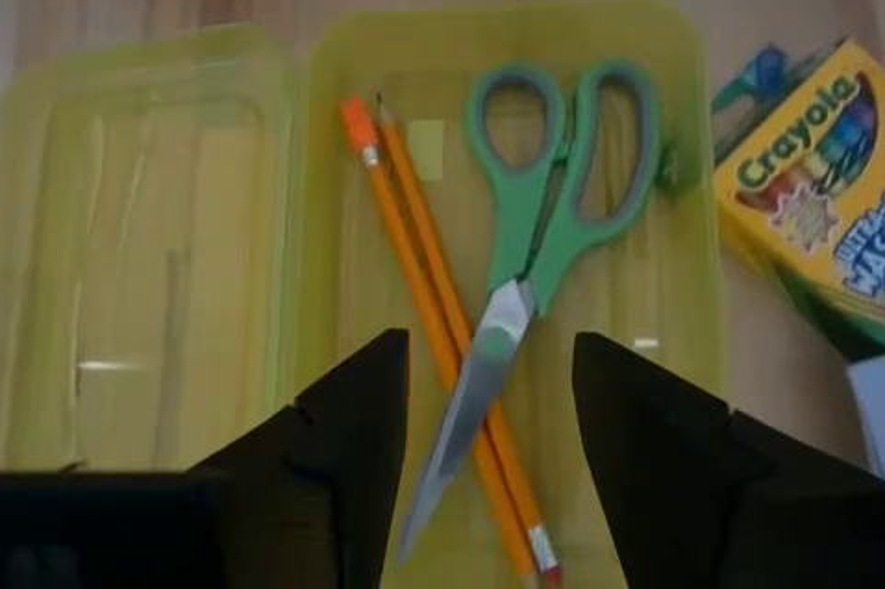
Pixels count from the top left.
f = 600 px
> Sweeping the green-handled scissors at [539, 247] farther from the orange pencil at [358, 119]: fingers go on which side of the green-handled scissors at [539, 247], left or right, in the camera view? Return JSON.
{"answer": "left"}
> If the orange pencil at [358, 119] were moved halfway toward the green-handled scissors at [539, 247], would it then be right of the green-handled scissors at [539, 247] in the camera's view? Return JSON.
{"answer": "no"}
> If y counts upward from the bottom of the image, does min(y of the orange pencil at [358, 119], y of the green-handled scissors at [539, 247]) equal the y of the orange pencil at [358, 119]? Return JSON.
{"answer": "no"}
> If this photo were flipped upside down, would the orange pencil at [358, 119] appear above the green-handled scissors at [539, 247]? Return JSON.
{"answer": "no"}
